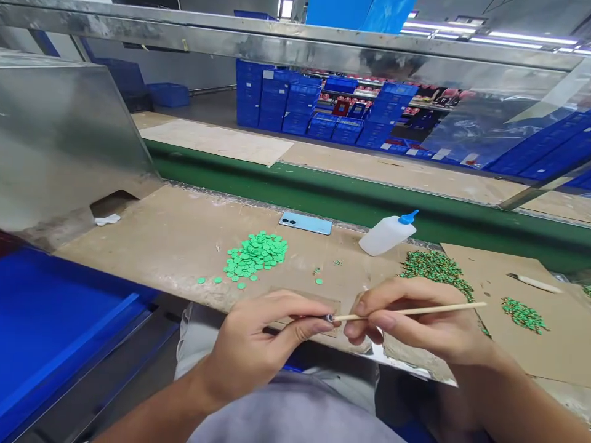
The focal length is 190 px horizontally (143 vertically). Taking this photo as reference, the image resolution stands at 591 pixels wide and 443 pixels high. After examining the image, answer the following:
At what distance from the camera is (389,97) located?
8.347ft

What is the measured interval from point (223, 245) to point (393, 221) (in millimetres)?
436

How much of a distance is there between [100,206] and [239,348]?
717 mm

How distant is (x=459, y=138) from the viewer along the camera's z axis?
48.8cm

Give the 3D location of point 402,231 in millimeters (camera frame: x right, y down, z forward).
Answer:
(250, 30, 487)

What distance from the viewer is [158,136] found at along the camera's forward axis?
93.2 centimetres

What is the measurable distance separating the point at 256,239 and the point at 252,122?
131.33 inches

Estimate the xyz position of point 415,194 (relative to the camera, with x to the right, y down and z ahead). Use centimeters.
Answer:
(52.0, -15.7, 90.8)

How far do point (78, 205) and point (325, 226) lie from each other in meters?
0.666

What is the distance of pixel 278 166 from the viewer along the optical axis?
904 mm

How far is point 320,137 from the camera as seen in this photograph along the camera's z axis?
3.258m

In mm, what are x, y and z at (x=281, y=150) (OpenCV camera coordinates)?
(-78, -515, 1061)

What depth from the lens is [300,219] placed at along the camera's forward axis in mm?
626

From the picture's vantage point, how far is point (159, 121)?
1.133m

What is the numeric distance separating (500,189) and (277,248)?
1288 millimetres

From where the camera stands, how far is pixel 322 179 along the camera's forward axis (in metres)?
0.864

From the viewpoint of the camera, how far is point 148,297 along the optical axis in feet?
1.730
